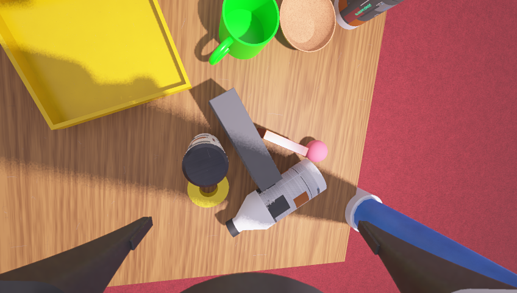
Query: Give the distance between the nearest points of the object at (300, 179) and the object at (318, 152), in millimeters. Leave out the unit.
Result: 7
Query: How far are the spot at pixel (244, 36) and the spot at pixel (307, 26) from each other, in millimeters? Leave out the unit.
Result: 123
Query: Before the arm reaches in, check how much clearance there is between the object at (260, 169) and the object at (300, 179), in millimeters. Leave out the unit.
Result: 12
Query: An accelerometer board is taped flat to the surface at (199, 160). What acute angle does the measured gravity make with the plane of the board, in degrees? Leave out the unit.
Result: 90
